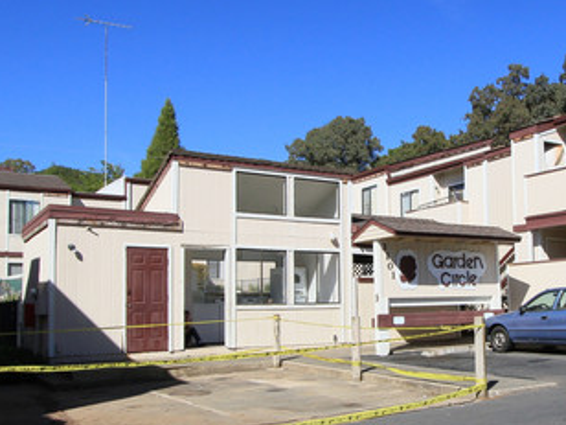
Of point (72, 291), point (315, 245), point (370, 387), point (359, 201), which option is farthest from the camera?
point (359, 201)

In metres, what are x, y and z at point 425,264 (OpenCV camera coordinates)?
(3.36, 1.21, 17.11)

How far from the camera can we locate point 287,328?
58.3 ft

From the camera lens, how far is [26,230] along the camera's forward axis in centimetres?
1839

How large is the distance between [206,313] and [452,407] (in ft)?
39.2

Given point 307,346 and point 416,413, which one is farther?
point 307,346

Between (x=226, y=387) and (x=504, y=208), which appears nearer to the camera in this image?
(x=226, y=387)

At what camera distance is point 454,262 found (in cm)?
1767

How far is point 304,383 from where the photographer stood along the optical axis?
1274cm

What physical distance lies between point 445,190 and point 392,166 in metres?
3.12

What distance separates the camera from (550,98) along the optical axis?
51.6 m

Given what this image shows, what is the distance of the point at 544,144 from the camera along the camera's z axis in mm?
23810

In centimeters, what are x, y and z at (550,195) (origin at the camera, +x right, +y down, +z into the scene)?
(828, -52, 2205)

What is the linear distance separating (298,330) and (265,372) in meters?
3.47

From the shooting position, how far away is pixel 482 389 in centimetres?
988

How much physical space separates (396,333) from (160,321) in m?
5.29

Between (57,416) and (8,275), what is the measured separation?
22.9 metres

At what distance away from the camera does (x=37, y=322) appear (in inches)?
629

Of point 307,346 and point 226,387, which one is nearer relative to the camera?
point 226,387

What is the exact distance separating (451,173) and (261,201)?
11.9 m

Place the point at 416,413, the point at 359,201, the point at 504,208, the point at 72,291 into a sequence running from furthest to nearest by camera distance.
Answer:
the point at 359,201 → the point at 504,208 → the point at 72,291 → the point at 416,413

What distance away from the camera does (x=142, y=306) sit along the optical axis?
1637 cm

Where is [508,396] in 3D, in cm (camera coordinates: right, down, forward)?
(316, 258, 1001)
